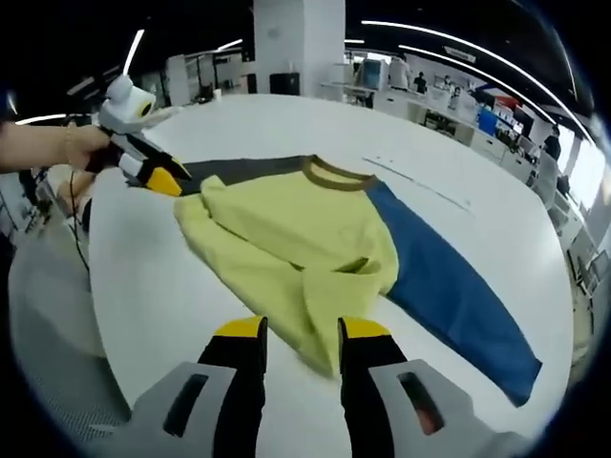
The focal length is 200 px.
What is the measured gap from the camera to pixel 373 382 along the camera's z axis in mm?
51

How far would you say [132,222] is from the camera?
0.276m

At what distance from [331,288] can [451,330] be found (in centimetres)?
14.7

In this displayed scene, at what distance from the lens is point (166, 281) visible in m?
0.202

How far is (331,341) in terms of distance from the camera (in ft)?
0.445

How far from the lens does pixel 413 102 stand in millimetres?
1589

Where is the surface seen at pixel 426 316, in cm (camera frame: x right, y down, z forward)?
(13.1, 9.1, 16.9)

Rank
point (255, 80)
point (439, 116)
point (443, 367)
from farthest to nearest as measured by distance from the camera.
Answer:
point (439, 116), point (255, 80), point (443, 367)

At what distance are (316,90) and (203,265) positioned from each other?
296.7 cm

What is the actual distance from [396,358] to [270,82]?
9.776 ft

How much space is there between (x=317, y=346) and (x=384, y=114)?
0.960 m

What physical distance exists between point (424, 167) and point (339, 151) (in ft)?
0.697

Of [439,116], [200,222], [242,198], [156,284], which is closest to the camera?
[156,284]

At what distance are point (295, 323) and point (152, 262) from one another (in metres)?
0.208

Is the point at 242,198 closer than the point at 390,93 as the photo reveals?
Yes

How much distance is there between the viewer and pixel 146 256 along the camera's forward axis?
226 mm

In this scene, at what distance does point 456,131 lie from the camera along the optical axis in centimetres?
294.8

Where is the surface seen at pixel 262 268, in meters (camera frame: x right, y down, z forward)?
(-0.043, 0.042, 0.216)

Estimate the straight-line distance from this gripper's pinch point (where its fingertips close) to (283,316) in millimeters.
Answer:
63

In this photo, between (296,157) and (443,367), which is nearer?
(443,367)

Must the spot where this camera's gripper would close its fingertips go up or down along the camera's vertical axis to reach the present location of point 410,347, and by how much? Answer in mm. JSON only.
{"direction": "down", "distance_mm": 58}

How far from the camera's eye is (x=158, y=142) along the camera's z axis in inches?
23.43

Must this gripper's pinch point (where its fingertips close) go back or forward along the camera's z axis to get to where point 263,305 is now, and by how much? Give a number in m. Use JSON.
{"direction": "forward", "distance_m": 0.057}

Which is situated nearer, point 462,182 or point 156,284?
point 156,284

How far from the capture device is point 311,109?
760 mm

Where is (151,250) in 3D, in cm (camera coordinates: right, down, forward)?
(-21.8, 3.0, 23.4)

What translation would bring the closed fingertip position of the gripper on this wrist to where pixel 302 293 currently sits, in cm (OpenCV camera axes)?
(-1.1, 0.7, 6.5)
